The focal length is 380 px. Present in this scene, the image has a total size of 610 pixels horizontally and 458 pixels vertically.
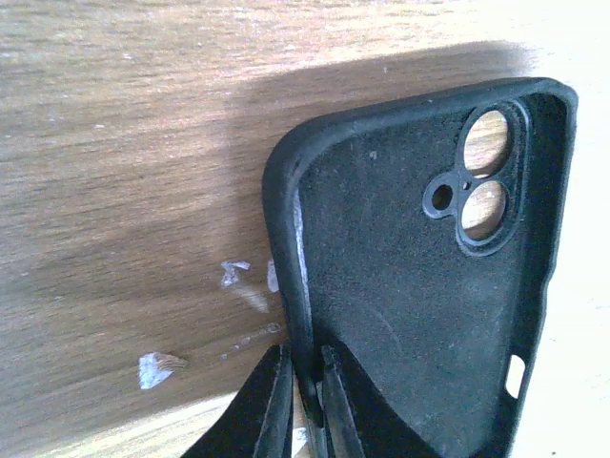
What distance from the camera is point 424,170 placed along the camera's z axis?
0.278 ft

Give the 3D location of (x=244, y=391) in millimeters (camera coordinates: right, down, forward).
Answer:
(-11, 30, 69)

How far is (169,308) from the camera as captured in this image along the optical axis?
0.078 m

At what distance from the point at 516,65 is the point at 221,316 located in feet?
0.299

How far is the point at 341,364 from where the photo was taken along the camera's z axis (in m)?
0.079

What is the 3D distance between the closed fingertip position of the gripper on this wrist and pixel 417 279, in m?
0.036

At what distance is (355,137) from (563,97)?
51 mm

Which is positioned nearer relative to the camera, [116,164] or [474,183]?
[116,164]

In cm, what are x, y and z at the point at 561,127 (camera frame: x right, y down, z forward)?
(6.2, -2.5, 8.8)

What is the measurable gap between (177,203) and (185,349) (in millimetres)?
34

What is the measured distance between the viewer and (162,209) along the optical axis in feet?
0.229

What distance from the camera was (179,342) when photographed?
0.082 meters

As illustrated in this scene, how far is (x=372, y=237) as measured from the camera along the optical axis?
0.280ft

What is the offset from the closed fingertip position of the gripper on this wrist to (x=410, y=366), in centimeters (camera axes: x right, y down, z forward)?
(3.0, 0.4, 1.2)

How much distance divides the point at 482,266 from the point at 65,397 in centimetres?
10.6

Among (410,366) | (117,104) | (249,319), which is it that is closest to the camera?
(117,104)

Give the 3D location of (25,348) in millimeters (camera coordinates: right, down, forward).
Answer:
(-53, 22, 70)

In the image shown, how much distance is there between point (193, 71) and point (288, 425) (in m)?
0.082

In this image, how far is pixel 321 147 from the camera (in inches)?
2.68

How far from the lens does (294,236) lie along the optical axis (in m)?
0.075

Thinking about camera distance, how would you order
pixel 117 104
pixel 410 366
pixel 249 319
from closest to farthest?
1. pixel 117 104
2. pixel 249 319
3. pixel 410 366

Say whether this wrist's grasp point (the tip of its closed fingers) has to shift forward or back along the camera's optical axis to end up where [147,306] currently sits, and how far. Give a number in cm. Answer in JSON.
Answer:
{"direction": "back", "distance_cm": 1.9}

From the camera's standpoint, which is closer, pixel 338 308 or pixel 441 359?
pixel 338 308

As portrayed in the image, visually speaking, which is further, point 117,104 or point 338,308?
point 338,308

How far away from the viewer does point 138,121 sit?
0.206ft

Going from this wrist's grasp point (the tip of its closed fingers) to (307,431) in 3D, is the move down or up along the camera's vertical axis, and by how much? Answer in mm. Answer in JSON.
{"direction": "down", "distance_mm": 24}
